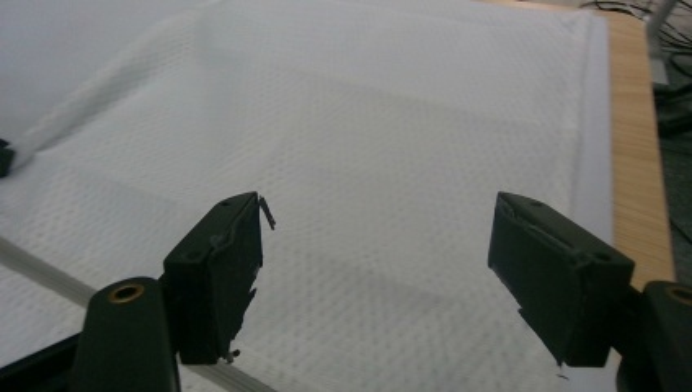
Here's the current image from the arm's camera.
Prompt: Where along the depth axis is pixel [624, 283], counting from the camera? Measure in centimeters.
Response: 6.6

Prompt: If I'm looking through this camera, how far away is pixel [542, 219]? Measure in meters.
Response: 0.082

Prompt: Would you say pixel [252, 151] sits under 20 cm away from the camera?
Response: No

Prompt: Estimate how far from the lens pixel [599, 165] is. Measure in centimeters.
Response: 24.7

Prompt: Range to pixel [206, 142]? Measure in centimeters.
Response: 26.5

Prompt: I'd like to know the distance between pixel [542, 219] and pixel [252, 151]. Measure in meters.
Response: 0.214

